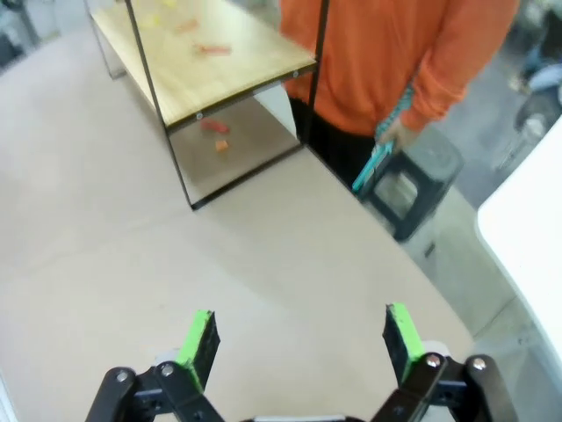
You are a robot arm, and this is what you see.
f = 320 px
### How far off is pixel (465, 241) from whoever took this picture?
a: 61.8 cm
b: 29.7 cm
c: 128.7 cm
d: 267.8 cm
c

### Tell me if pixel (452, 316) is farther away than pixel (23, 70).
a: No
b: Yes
a

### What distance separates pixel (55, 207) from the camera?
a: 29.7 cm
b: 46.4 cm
b

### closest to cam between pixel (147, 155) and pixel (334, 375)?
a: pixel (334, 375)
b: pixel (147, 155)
a

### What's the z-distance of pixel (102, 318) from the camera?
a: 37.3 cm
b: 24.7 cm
a

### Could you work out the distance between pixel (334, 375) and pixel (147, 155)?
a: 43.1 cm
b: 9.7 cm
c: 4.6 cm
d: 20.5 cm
a

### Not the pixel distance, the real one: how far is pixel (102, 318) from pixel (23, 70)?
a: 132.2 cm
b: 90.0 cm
b

